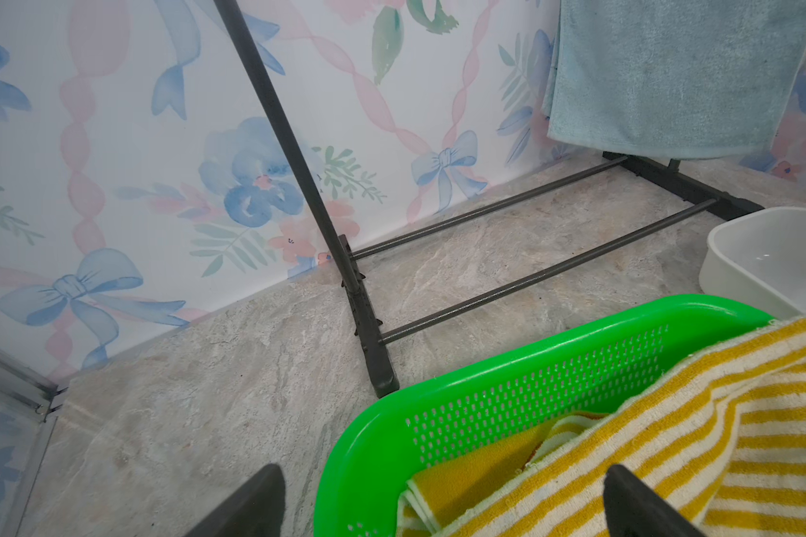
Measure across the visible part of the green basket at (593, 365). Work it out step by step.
Actual size ~ 32.2 cm
Edges: (314, 531), (673, 296)
Apparent size = sqrt((673 - 314)**2 + (531 - 296)**2) = 429 px
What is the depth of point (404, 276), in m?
0.502
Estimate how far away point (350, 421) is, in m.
0.351
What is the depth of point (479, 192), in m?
0.662
